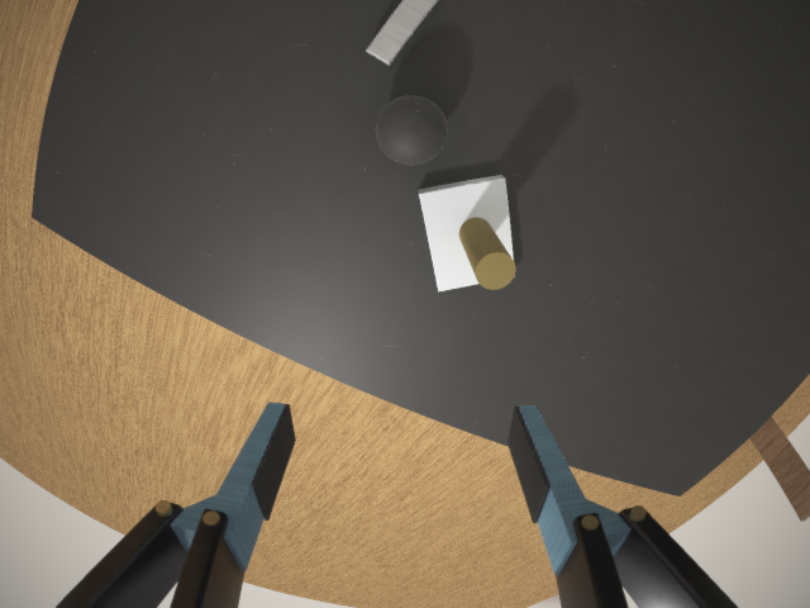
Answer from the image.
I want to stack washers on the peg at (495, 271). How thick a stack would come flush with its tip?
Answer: 5.5 centimeters
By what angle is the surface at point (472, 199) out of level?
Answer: 0 deg
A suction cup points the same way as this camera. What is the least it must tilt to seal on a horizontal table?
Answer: 32 deg
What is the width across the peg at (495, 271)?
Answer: 2.2 centimeters
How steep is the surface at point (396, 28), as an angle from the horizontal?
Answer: 0 deg
